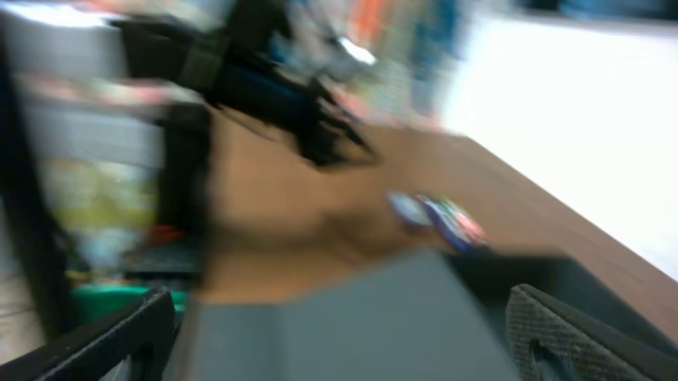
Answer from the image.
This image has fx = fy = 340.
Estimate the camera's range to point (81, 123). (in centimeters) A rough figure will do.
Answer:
Maybe 31 cm.
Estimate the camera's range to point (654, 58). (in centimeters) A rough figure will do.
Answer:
Maybe 61 cm.
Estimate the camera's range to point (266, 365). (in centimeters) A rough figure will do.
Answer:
Maybe 30 cm.
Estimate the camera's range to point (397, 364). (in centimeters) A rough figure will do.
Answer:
Maybe 28 cm.
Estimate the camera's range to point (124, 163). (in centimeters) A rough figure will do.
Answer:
Maybe 34 cm.
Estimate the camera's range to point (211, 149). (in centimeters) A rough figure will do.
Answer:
Maybe 38 cm.
